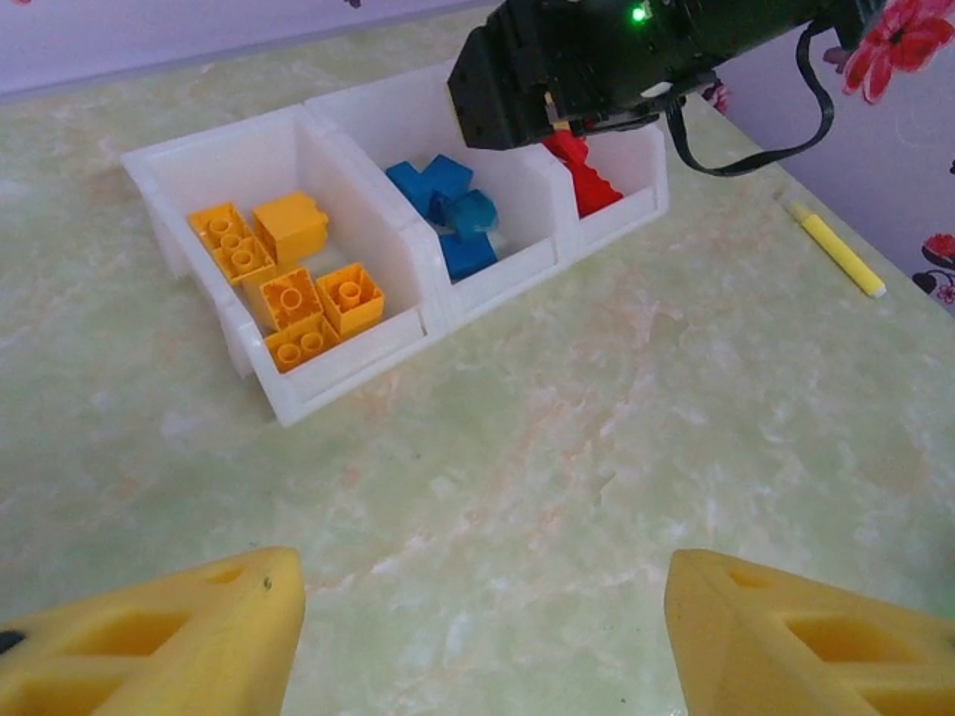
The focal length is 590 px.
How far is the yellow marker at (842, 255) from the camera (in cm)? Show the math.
True size ≈ 12.5 cm
Edges: (789, 202), (882, 295)
Apparent size = √((882 - 789)² + (295 - 202)²) = 132 px
Depth = focal length × true size / apparent size = 590 × 12.5 / 132 = 55.9 cm
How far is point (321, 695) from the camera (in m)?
0.29
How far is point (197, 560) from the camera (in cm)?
31.4
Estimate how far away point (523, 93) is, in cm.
29.0
